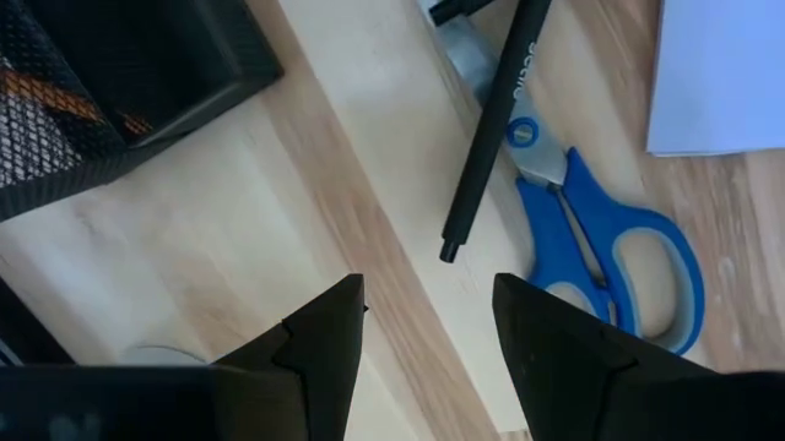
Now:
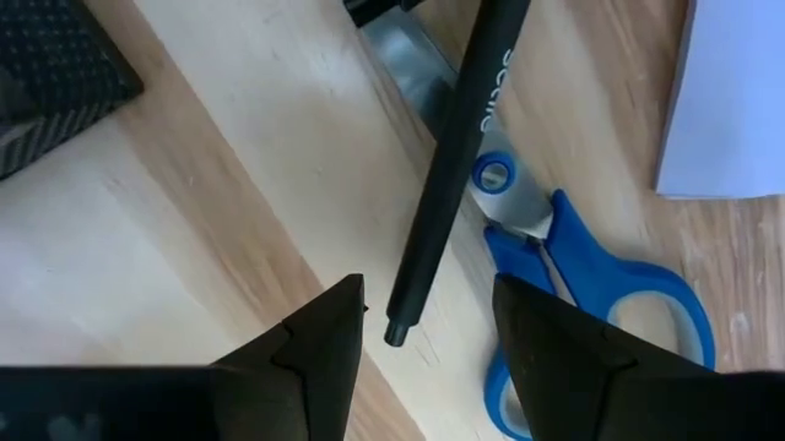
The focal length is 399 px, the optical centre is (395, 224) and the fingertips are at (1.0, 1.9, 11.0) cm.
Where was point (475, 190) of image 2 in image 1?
[508, 145]
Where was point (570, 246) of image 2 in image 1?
[582, 191]
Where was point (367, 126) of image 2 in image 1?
[433, 100]
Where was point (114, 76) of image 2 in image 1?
[271, 63]
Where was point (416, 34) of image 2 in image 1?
[471, 33]
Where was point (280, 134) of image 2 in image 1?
[372, 106]
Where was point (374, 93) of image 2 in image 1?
[439, 76]
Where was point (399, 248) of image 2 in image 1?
[452, 194]
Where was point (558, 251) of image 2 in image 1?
[572, 194]
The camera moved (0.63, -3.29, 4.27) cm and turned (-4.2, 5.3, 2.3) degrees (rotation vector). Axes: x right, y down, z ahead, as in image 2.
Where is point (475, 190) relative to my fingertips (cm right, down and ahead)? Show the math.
Match in image 1: (508, 145)
Lens distortion: small
Corrected for the turn = (508, 145) rotated by (4.2, -5.3, -2.3) degrees = (467, 112)
Parallax in y = 112 - 190 = -78 px
Pixels from centre = 112 - 224 = -112 px
Depth = (focal length * move down - pixels from centre * move ahead) / parallax = (399 * (-3.29) - (-112) * 4.27) / (-78) = (-1312.71 - (-478.24)) / (-78) = -834.47 / (-78) = 10.7 cm
Right of the camera = (x - centre x) * depth / focal length = (475 - 395) * 10.7 / 399 = 2.1 cm
Down from the camera = (y - centre y) * depth / focal length = (190 - 224) * 10.7 / 399 = -0.9 cm
Offset = (right, down, depth) - fingertips = (2.1, -0.9, 10.7) - (1.0, 1.9, 11.0) = (1.1, -2.8, -0.3) cm
Would the fingertips close on that exact spot? no
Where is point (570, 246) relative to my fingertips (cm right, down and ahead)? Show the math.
Match in image 1: (582, 191)
Lens distortion: small
Corrected for the turn = (582, 191) rotated by (4.2, -5.3, -2.3) degrees = (538, 157)
Parallax in y = 157 - 246 = -89 px
Pixels from centre = 157 - 224 = -67 px
Depth = (focal length * move down - pixels from centre * move ahead) / parallax = (399 * (-3.29) - (-67) * 4.27) / (-89) = (-1312.71 - (-286.09)) / (-89) = -1026.62 / (-89) = 11.5 cm
Right of the camera = (x - centre x) * depth / focal length = (570 - 395) * 11.5 / 399 = 5.0 cm
Down from the camera = (y - centre y) * depth / focal length = (246 - 224) * 11.5 / 399 = 0.6 cm
Offset = (right, down, depth) - fingertips = (5.0, 0.6, 11.5) - (1.0, 1.9, 11.0) = (4.0, -1.3, 0.5) cm
Would the fingertips close on that exact spot? maybe
